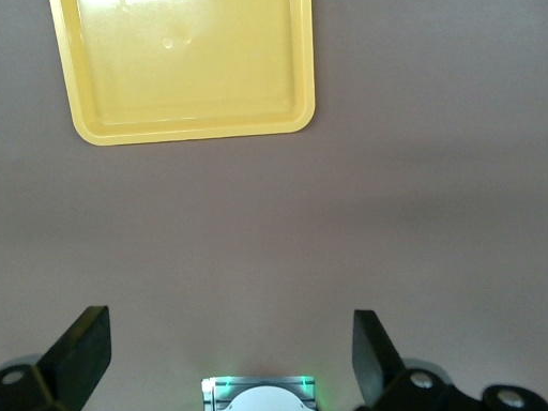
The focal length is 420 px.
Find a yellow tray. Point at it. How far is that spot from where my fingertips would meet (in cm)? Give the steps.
Where the fingertips would meet: at (235, 317), depth: about 16.4 cm
Yellow tray: at (185, 25), depth: about 56.4 cm
Forward = object depth - fingertip depth = 56.4 - 16.4 = 40.0 cm
Right of the fingertips: about -9.4 cm
Down from the fingertips: about -25.3 cm
Total distance = sqrt(forward^2 + right^2 + down^2) = sqrt(40.0^2 + (-9.4)^2 + (-25.3)^2) = 48.3 cm
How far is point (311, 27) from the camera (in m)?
0.55
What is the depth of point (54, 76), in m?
0.58
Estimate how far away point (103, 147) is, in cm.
60.8
